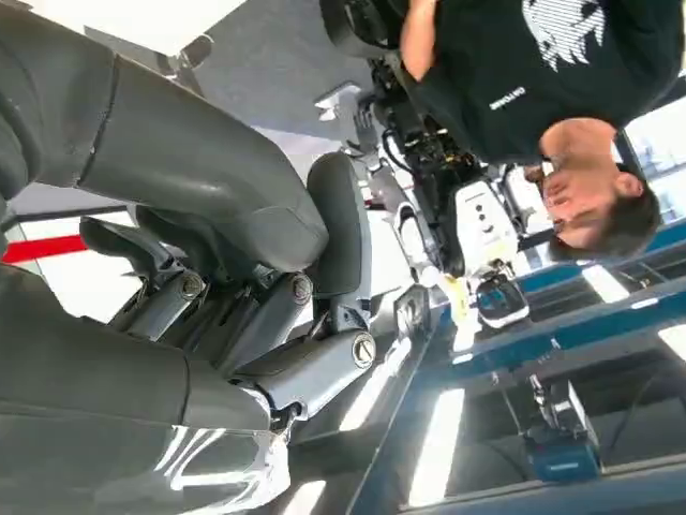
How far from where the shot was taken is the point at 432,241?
6.781 ft

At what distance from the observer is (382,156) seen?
79.84 inches

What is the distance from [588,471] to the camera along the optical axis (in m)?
2.01

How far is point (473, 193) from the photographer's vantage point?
200.4 centimetres

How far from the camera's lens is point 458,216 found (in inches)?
78.74

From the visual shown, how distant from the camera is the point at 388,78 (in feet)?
6.76

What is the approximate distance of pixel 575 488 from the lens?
2.07m

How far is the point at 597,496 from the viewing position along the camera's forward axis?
2.04 meters

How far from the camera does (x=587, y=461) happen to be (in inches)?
78.30

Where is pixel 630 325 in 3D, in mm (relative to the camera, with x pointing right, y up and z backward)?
(2390, -566, -3892)

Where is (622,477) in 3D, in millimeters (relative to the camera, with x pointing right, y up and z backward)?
(1209, -955, -2019)

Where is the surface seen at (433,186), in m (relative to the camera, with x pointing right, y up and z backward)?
(0.397, 0.314, -2.056)
